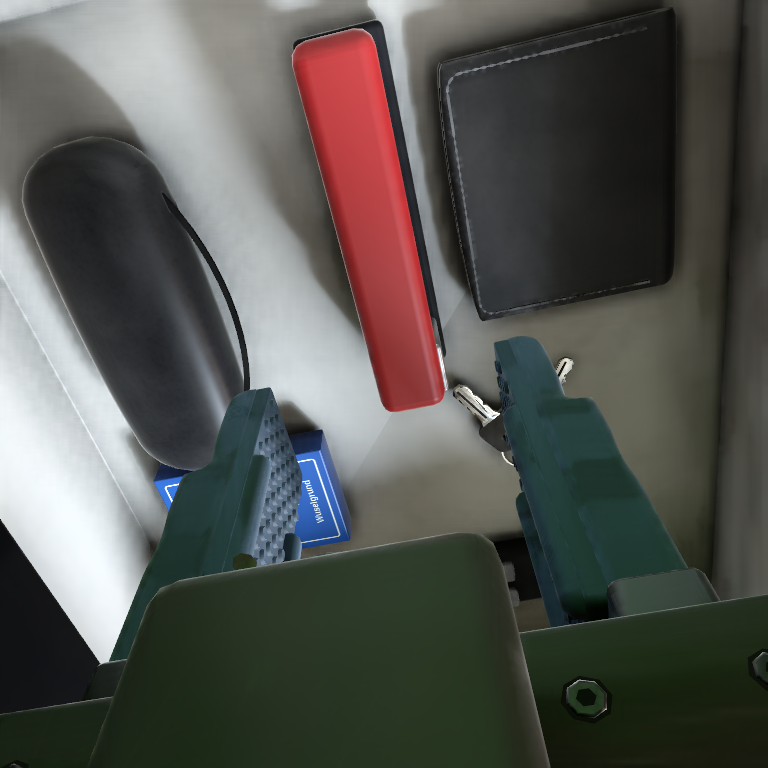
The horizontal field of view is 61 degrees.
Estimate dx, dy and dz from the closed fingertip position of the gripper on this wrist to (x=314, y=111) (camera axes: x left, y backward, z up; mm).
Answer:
(25, -56, 97)

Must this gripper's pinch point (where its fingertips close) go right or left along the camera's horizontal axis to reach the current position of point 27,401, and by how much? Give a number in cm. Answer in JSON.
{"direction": "left", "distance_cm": 16.9}

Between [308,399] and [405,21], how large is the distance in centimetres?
18.0

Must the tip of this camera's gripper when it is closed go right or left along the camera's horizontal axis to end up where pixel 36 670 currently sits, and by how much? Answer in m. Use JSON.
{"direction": "left", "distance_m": 0.070}

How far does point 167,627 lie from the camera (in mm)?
53

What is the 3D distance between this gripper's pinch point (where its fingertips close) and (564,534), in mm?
70

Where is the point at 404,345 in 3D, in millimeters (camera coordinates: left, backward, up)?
(-8, -258, 15)

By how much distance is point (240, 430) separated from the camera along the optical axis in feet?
0.453

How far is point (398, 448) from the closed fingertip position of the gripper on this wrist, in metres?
0.202

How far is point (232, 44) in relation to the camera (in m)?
0.256

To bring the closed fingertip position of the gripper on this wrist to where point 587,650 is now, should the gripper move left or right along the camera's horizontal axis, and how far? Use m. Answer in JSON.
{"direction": "right", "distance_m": 0.019}

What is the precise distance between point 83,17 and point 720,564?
43.2 centimetres

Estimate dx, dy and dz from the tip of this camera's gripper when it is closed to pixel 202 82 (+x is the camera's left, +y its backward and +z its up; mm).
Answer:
(76, -105, 129)

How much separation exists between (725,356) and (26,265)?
344 mm

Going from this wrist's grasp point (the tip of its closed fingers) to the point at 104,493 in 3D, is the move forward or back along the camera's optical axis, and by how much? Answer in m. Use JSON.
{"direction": "forward", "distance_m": 0.195}

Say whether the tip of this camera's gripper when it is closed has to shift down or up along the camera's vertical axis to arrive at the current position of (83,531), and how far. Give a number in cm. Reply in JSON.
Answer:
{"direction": "down", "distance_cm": 6.8}

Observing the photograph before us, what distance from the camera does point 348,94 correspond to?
0.211 m

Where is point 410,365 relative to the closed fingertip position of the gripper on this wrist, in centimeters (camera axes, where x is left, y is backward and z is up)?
(-0.9, -10.5, 1.4)

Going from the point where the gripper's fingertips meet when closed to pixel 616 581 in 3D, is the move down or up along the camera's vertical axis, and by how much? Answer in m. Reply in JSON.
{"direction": "down", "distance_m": 0.019}

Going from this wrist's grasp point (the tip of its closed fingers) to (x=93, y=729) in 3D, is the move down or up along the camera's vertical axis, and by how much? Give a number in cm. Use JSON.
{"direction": "down", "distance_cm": 3.1}
